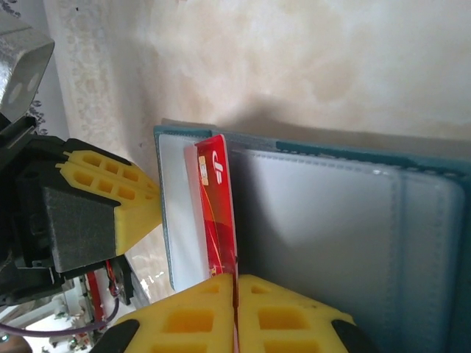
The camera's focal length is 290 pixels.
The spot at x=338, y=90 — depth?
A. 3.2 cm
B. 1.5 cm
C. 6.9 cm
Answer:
C
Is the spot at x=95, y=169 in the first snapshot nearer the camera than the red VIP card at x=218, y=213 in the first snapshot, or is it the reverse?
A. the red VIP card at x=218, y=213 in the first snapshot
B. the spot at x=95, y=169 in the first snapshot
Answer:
A
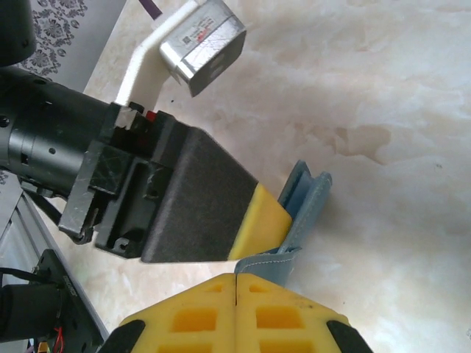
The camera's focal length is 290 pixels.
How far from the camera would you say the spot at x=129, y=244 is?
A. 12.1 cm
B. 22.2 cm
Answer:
A
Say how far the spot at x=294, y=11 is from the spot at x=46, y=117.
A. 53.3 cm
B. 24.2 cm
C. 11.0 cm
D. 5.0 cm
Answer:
B
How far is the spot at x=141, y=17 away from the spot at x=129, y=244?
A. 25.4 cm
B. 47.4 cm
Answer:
B
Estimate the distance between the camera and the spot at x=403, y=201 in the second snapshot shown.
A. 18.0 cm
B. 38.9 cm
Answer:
A
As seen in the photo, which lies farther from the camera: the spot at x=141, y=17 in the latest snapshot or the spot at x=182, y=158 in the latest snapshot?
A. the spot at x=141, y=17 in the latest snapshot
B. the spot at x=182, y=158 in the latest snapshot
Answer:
A
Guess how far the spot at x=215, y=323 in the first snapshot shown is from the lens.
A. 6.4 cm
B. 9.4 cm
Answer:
A
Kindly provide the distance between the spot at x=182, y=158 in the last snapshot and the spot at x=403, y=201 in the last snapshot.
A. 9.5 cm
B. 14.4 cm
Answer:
B
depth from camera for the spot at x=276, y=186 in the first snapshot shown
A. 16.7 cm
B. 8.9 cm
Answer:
B
